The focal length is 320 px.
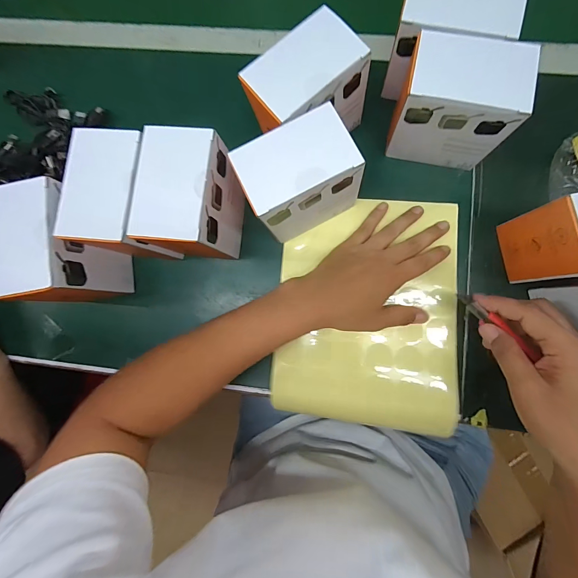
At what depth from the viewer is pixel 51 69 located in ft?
1.350

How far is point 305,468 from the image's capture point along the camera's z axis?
37.4 centimetres

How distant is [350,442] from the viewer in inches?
16.57

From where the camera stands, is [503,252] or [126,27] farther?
[126,27]

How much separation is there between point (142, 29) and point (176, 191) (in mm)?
294

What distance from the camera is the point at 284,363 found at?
358 millimetres

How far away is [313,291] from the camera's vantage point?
0.300 m

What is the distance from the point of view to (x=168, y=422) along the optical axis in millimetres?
295

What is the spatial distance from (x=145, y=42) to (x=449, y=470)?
0.692m

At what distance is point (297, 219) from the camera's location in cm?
30.2

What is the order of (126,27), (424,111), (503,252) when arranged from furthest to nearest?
(126,27), (503,252), (424,111)

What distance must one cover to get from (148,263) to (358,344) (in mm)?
257

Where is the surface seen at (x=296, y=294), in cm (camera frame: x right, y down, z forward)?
(0.8, 0.4, 30.1)

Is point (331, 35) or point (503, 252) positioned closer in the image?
point (331, 35)

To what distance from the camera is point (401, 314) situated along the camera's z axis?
1.051 ft

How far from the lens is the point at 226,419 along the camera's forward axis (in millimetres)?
613

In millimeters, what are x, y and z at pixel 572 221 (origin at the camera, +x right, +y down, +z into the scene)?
(215, -51, 228)

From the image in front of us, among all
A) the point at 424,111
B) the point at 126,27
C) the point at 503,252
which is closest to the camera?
the point at 424,111

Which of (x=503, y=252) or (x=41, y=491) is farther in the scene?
(x=503, y=252)

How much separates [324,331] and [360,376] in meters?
0.060

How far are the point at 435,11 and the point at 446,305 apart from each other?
271mm

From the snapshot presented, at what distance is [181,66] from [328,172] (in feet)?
0.958

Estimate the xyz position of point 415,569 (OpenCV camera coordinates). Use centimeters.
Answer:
(8.8, 19.0, 23.6)
